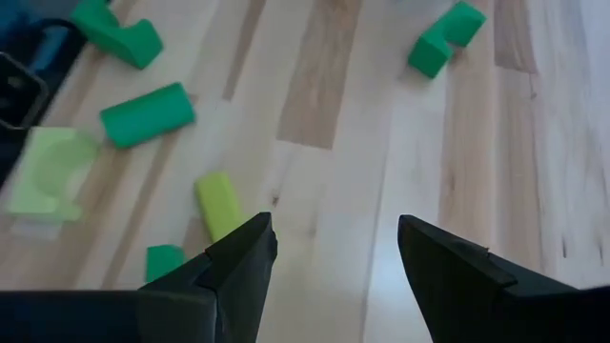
**Question:** Swinging the camera left or right: which one points it more at the green cylinder located at (148, 117)?
**Answer:** Left.

**Question:** If you slide a card upward over the picture from the bottom, which of the lime bar or the green cylinder located at (148, 117) disappears later?
**Answer:** The green cylinder.

